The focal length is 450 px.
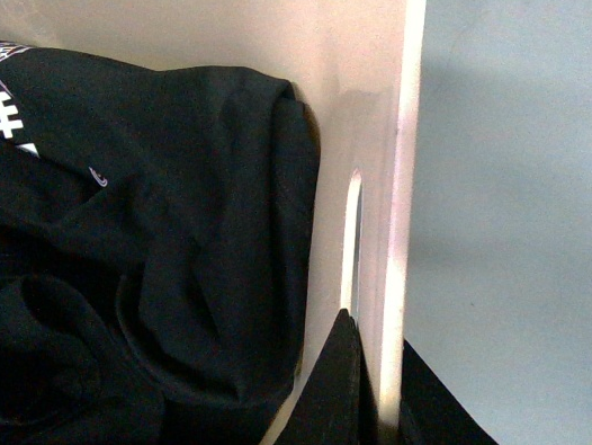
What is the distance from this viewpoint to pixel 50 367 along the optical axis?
0.223 metres

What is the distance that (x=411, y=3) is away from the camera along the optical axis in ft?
0.238

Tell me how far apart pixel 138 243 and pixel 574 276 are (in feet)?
1.094

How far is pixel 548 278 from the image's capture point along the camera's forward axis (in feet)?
1.163

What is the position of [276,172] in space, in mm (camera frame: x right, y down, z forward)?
(-9, -23, 210)

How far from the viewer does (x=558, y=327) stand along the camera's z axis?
1.150 feet

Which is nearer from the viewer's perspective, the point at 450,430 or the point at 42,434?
the point at 450,430

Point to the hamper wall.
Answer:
(392,114)

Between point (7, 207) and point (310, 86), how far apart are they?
0.167 meters

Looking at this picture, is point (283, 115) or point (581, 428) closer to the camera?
point (283, 115)

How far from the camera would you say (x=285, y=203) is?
210mm

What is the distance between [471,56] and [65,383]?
0.370 m

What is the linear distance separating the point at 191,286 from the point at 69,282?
2.84 inches

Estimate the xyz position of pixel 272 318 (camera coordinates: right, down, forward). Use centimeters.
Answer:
(-1.0, 4.4, 20.6)

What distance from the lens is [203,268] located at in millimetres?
211

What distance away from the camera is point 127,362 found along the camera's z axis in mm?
222

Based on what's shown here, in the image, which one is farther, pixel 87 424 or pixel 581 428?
pixel 581 428

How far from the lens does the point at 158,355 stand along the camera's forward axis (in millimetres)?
209
